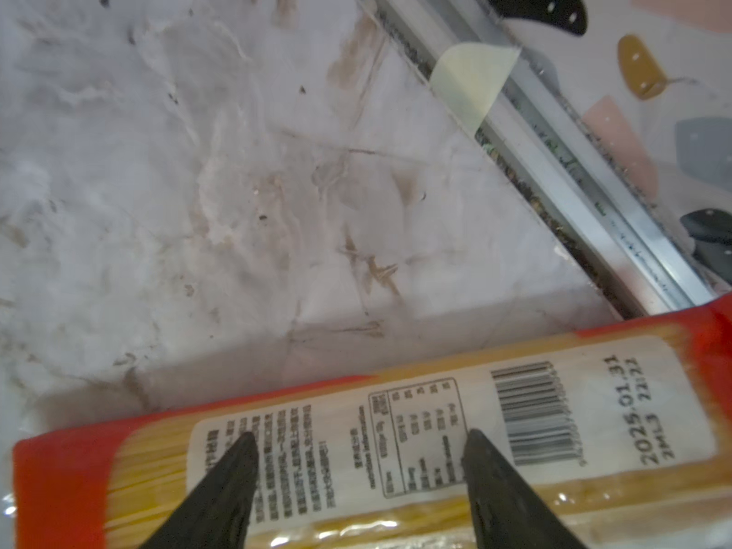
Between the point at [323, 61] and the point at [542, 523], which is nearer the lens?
It's the point at [542, 523].

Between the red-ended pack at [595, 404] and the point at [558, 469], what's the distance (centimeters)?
Around 2.2 cm, point to point.

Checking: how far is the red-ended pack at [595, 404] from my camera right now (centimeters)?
That's 9.8 cm.

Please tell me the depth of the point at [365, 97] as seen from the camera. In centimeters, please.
12.0 cm from the camera.

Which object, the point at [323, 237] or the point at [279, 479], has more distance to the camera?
The point at [323, 237] lies farther out.

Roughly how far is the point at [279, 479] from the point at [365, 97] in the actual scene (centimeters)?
Close to 13.2 cm.

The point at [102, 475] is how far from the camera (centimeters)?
Depth: 10.7 cm.

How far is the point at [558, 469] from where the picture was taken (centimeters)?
9.3 cm from the camera.

